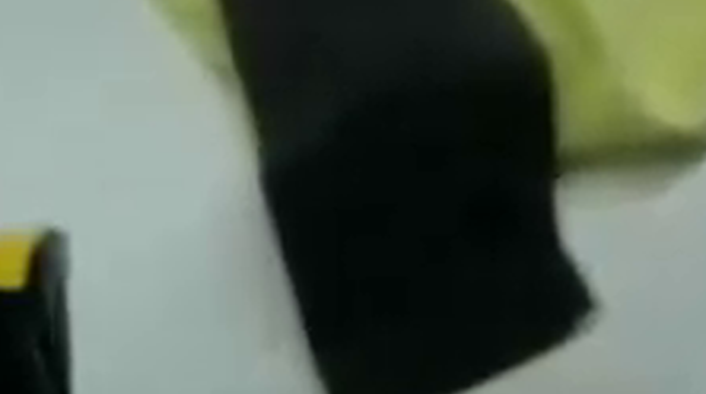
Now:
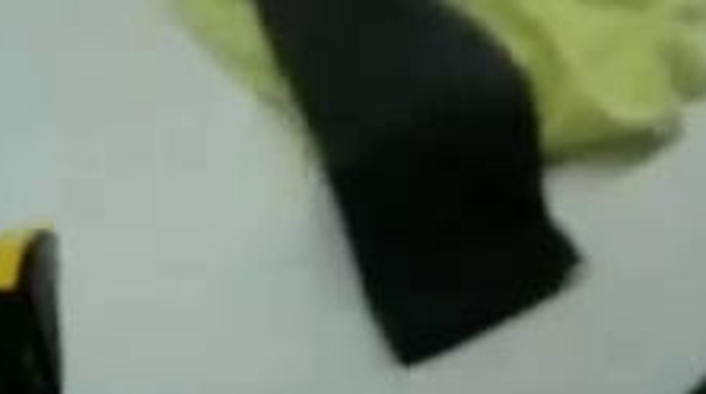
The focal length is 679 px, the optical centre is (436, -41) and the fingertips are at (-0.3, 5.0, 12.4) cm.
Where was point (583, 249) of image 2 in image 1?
[598, 291]
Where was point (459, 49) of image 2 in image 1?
[454, 8]
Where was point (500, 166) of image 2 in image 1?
[502, 173]
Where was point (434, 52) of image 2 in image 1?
[420, 11]
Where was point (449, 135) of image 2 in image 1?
[426, 124]
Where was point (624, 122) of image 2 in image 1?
[666, 119]
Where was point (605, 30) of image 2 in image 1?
out of view
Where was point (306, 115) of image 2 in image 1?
[249, 91]
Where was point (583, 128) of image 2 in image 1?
[613, 125]
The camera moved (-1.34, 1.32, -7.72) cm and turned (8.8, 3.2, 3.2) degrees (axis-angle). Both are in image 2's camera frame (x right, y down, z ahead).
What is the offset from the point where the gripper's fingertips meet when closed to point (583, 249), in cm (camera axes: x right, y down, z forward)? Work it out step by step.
Match in image 1: (598, 291)
Lens distortion: large, but it mostly cancels out here
Without the rotation = (598, 291) rotated by (-8.8, -3.2, -3.2) degrees = (594, 416)
Parallax in y = 416 − 249 = 167 px
Pixels from centre = 416 − (-41) = 457 px
Depth = (focal length × move down − pixels from centre × move ahead) ÷ parallax = (679 × 1.32 − 457 × (-7.72)) ÷ 167 = (896.28 − (-3528.04)) ÷ 167 = 4424.32 ÷ 167 = 26.5 cm
Right of the camera ≈ 6.3 cm
Down from the camera ≈ 12.4 cm
From the fingertips = (right, down, depth) − fingertips = (6.3, 12.4, 26.5) − (-0.3, 5.0, 12.4) = (6.6, 7.4, 14.1) cm
Would the fingertips close on that exact spot? no
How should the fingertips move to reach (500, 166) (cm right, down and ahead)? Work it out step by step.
Match in image 1: (502, 173)
Lens distortion: small
Without the rotation = (502, 173) rotated by (-8.8, -3.2, -3.2) degrees = (482, 290)
Parallax in y = 290 − 166 = 124 px
Pixels from centre = 290 − (-41) = 331 px
Depth = (focal length × move down − pixels from centre × move ahead) ÷ parallax = (679 × 1.32 − 331 × (-7.72)) ÷ 124 = (896.28 − (-2555.32)) ÷ 124 = 3451.6 ÷ 124 = 27.8 cm
Right of the camera ≈ 2.8 cm
Down from the camera ≈ 8.9 cm
From the fingertips = (right, down, depth) − fingertips = (2.8, 8.9, 27.8) − (-0.3, 5.0, 12.4) = (3.1, 3.9, 15.4) cm
Would the fingertips close on that exact spot? no
